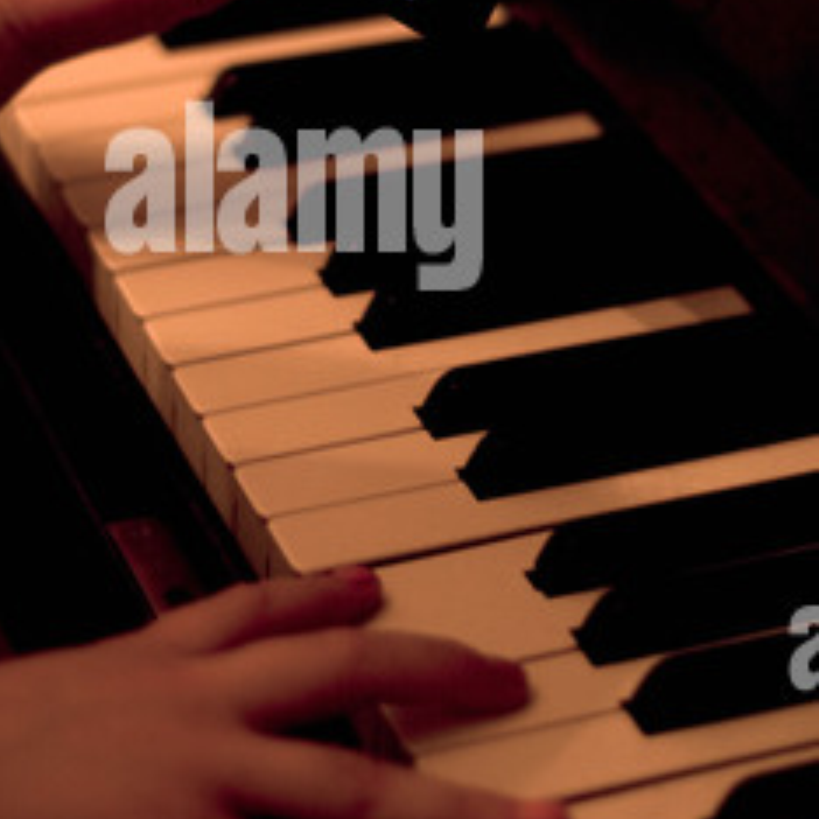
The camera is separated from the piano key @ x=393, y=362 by 79.2 cm.
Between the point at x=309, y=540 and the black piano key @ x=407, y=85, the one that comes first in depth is the point at x=309, y=540.
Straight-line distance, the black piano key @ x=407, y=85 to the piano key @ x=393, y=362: 11.9 cm.
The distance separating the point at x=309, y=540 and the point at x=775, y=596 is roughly 10.0 cm.
